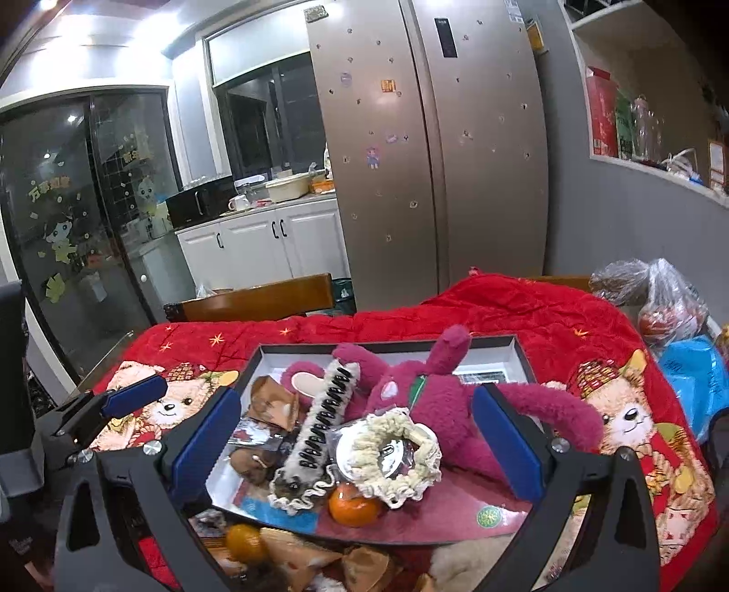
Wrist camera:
Of the point at column 282, row 338 and the point at column 432, row 280, which has the smaller depth?

It's the point at column 282, row 338.

Of the point at column 294, row 404 and the point at column 529, row 186, which has the smaller depth?

It's the point at column 294, row 404.

Of the point at column 408, row 511 and the point at column 216, row 103, which has the smaller depth?

It's the point at column 408, row 511.

What is the distance between the point at column 432, row 280 and the point at column 282, row 338, measured point to point?

About 93.0 centimetres, straight-line.

